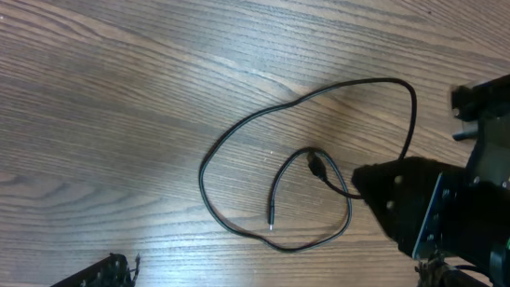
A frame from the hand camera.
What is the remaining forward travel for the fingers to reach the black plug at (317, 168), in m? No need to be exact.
~0.27 m
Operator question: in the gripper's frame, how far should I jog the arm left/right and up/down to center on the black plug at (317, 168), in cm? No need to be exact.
Right 5 cm, down 10 cm
